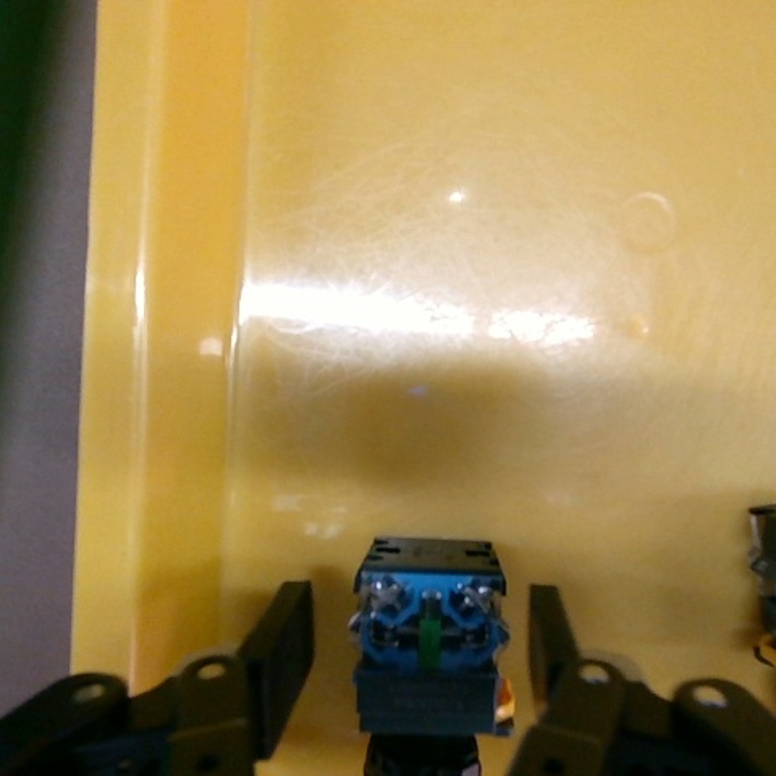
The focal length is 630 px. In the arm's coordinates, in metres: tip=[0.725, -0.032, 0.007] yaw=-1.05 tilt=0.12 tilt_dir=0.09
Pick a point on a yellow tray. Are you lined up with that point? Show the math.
Yellow tray: at (569, 283)
Going straight down, the gripper lands at: (423, 618)
Gap right in the image ≈ 0.040 m
Gap up in the image ≈ 0.088 m
Image right, in the arm's axes = (cos(yaw), sin(yaw)) = (cos(-1.05), sin(-1.05)) = (0.498, -0.867)
Image up, in the arm's axes = (-sin(yaw), cos(yaw)) = (0.867, 0.498)
Move = gap right · image right + gap up · image up = 0.040 · (0.498, -0.867) + 0.088 · (0.867, 0.498) = (0.096, 0.009) m
New position = tip + move = (0.725, -0.032) + (0.096, 0.009) = (0.821, -0.023) m
Length of the move = √(0.096² + 0.009²) = 0.096 m
Lined up (within 0.02 m)? 0.096 ≥ 0.02, so no
